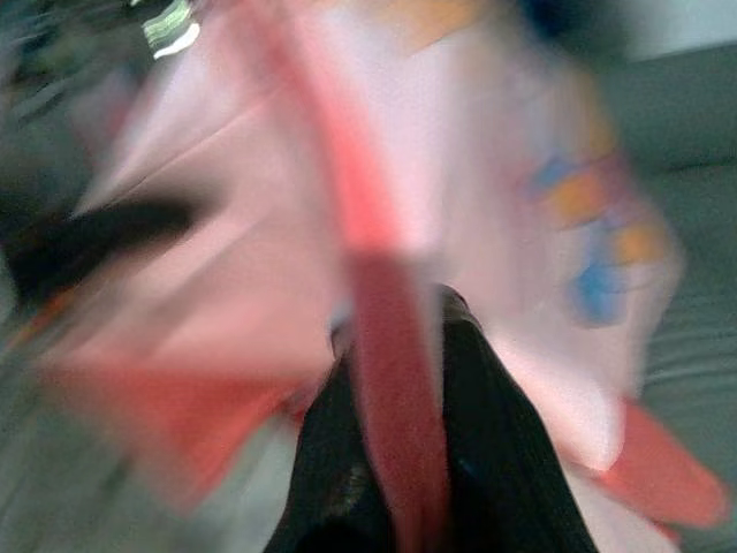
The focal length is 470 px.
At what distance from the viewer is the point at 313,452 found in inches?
2.30

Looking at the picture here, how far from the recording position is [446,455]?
61 millimetres

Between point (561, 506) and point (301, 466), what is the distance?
32mm

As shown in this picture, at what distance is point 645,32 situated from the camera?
87.2 centimetres

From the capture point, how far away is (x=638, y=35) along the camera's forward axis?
89.1cm

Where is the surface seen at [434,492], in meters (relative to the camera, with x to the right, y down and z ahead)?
(0.009, 0.028, 0.058)

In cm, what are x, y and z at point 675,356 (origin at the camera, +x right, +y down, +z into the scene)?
(30.3, 8.3, 45.1)

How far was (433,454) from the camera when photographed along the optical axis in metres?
0.060

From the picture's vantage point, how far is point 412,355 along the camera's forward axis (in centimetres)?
6.6

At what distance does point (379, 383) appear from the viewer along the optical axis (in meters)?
0.062

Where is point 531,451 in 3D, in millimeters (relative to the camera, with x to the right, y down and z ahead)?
(21, 23, 60)

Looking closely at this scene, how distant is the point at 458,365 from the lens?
0.066m

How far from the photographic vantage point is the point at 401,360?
0.065 meters
